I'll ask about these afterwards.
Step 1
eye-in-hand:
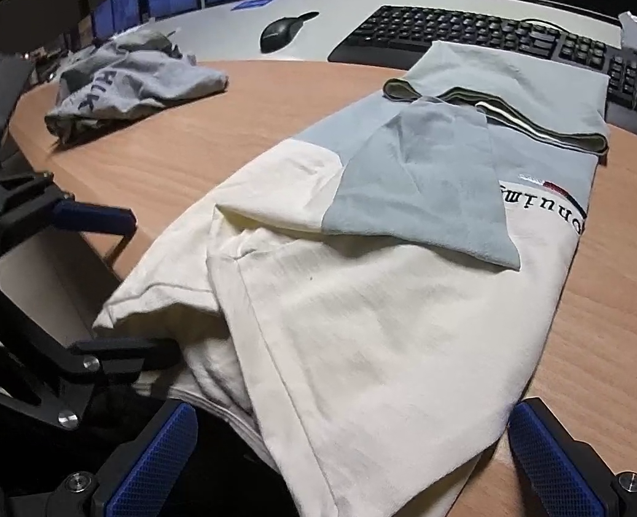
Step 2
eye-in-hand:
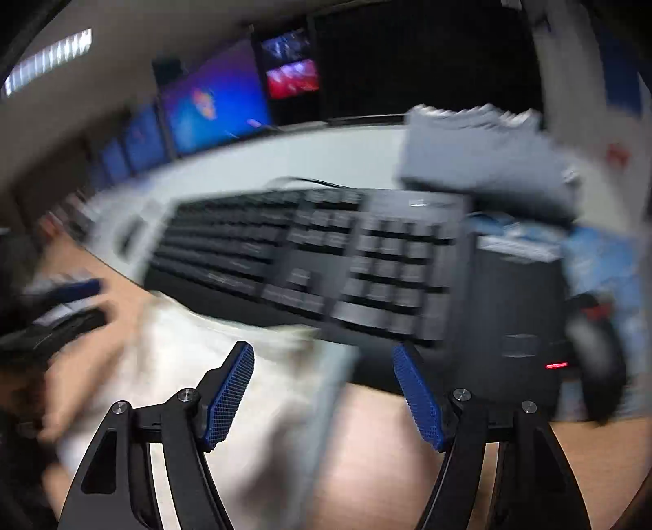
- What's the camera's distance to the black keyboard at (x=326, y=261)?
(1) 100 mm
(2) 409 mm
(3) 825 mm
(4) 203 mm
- 4
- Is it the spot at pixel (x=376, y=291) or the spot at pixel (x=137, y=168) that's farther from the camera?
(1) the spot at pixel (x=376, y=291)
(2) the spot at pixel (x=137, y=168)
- 2
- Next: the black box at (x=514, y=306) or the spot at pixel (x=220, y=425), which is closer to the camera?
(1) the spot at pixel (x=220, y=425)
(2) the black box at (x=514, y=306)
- 1
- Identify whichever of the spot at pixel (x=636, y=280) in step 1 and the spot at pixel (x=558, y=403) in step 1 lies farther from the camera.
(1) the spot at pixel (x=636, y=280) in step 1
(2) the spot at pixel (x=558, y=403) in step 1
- 1
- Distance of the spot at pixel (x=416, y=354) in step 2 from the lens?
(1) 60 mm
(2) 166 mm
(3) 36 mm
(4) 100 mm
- 4
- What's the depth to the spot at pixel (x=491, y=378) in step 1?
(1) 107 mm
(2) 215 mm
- 1
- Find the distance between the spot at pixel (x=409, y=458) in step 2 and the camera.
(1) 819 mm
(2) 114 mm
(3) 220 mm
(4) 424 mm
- 2
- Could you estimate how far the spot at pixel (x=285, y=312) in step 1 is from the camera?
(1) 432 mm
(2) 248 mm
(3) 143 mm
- 3
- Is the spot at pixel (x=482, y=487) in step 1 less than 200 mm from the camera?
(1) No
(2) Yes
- 2
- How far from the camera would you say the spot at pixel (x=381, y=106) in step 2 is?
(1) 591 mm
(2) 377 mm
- 2
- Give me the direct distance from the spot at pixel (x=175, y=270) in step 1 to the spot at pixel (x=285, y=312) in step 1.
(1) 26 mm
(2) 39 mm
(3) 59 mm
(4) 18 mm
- 3
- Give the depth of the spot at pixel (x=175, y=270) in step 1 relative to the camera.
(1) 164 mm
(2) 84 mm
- 1
